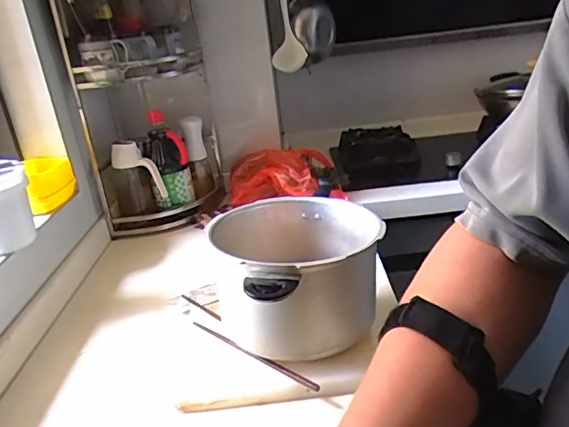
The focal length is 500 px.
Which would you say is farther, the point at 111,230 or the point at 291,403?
the point at 111,230

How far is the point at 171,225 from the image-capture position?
3.878ft

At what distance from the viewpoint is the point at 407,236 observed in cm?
122.9

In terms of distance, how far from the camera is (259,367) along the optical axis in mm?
664

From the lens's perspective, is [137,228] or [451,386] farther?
[137,228]

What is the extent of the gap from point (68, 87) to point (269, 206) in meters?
0.61

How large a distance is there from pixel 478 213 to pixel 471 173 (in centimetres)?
3.1

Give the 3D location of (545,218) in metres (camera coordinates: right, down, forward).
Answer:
(0.158, 0.003, 0.300)

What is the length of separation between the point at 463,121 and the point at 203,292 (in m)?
1.13

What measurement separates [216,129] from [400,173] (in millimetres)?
535

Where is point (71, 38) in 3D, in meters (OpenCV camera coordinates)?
(-0.417, -0.342, 0.994)

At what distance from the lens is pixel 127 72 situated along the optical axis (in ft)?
3.43

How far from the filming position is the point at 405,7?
5.667 ft

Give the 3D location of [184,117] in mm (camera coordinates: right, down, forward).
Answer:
(-247, -239, 1254)

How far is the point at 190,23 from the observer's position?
1.18 meters

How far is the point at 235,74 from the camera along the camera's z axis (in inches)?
52.39

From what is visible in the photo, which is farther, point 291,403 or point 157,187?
point 157,187

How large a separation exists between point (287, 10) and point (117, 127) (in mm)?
519

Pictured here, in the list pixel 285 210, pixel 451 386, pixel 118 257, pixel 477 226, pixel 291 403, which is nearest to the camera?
pixel 451 386

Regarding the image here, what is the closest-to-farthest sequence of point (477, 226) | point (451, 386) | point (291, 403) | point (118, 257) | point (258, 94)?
point (451, 386) → point (477, 226) → point (291, 403) → point (118, 257) → point (258, 94)

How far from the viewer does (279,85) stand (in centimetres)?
143.5

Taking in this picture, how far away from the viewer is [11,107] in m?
1.05

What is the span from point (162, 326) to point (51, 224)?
0.966 ft
